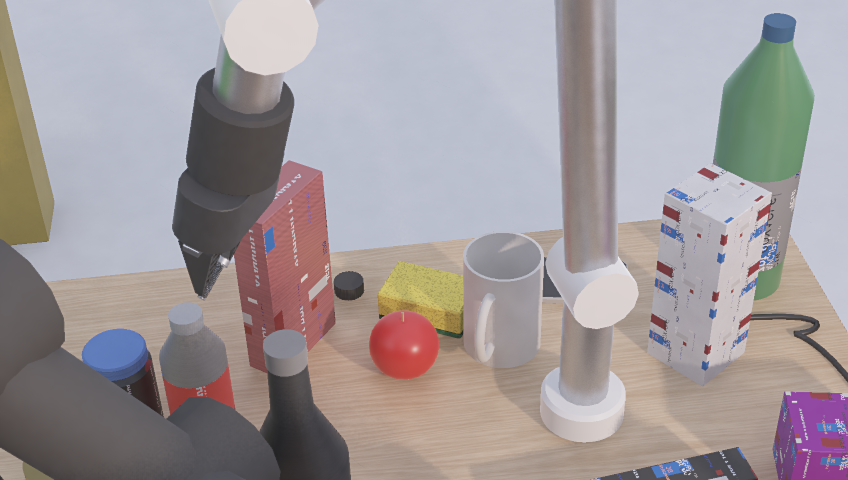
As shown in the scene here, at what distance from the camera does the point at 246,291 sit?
4.137 ft

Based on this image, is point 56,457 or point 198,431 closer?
point 56,457

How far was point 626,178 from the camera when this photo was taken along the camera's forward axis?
2.624m

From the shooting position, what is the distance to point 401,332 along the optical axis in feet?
4.171

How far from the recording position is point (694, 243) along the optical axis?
3.961ft

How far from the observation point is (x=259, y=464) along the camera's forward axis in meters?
0.890

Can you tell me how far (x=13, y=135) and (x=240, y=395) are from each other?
4.066 feet

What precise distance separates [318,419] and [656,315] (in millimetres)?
464

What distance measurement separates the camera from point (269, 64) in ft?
2.771

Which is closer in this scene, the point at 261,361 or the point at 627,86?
the point at 261,361

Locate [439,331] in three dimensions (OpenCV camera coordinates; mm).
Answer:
(16, 95, 1357)

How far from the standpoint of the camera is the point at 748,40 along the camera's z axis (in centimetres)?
305.1

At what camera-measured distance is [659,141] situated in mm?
2726

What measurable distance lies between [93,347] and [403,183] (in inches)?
57.87

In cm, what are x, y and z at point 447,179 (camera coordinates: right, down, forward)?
(4.7, -12.2, 263.7)

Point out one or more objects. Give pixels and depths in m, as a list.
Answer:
- cap (348,285): 1.404 m

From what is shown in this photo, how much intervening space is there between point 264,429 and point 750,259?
1.723 ft
